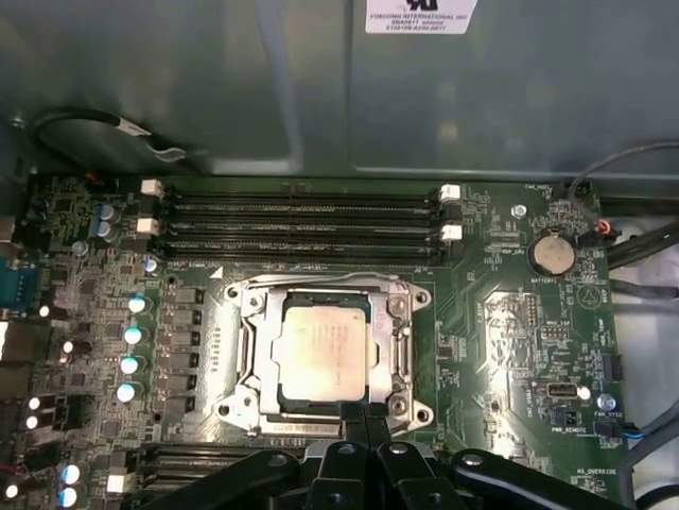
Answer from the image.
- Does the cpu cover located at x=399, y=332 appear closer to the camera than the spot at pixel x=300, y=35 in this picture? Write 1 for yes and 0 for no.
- 0
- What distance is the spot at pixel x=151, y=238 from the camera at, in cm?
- 20.5 cm
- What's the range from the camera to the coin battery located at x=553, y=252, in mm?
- 209 mm
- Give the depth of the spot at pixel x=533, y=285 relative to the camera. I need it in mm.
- 212 mm
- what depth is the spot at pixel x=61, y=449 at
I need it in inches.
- 7.7 in
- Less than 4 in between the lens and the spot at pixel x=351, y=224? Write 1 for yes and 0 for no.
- 0
